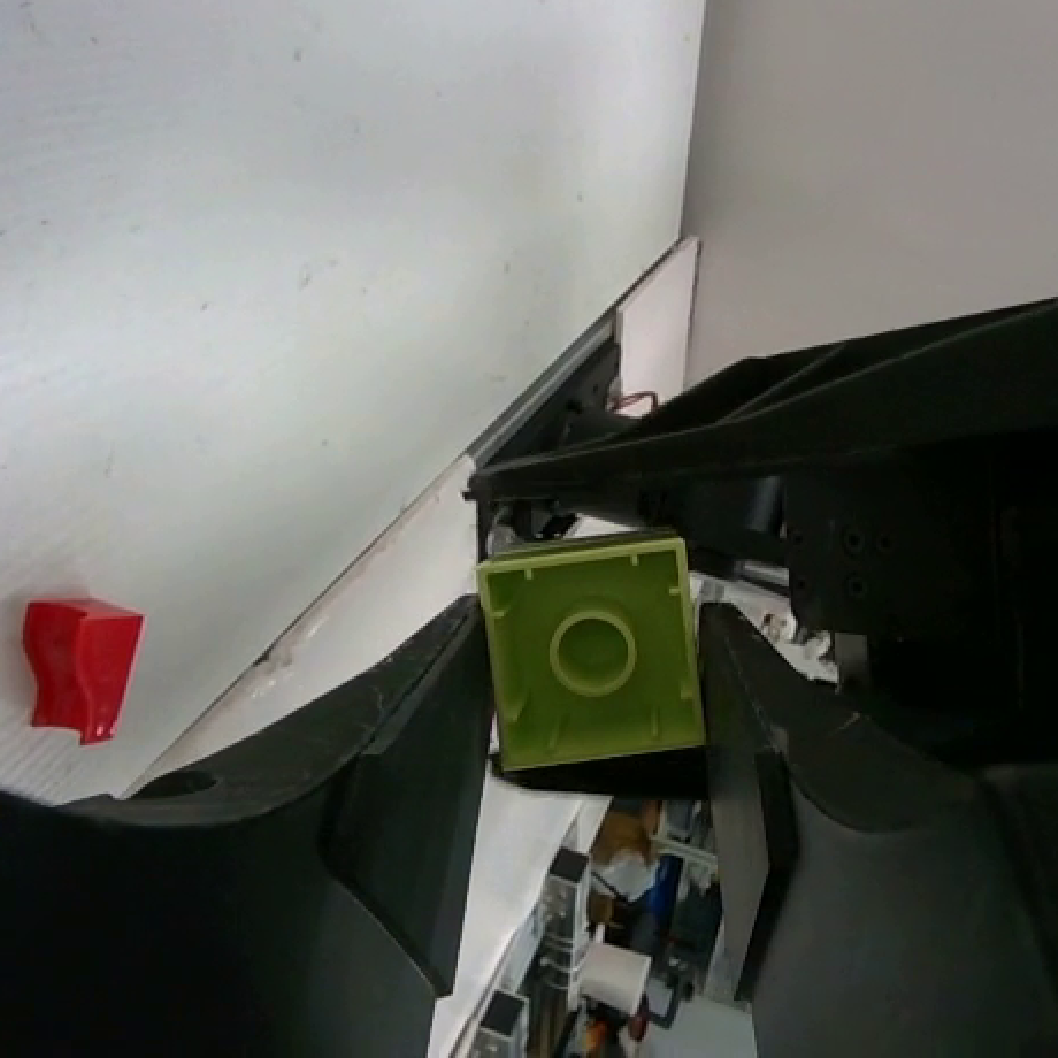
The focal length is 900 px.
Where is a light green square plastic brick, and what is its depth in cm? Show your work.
Position in the image: (592, 656)
Opposite edges: (578, 541), (605, 756)
Apparent size = √((605 - 578)² + (756 - 541)²) = 217 px
Real size ≈ 3.2 cm
Distance from the camera = focal length · real size / apparent size = 900 · 3.2 / 217 = 13.3 cm
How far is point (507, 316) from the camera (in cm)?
41.8
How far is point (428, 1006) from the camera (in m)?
0.097
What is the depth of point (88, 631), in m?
0.205
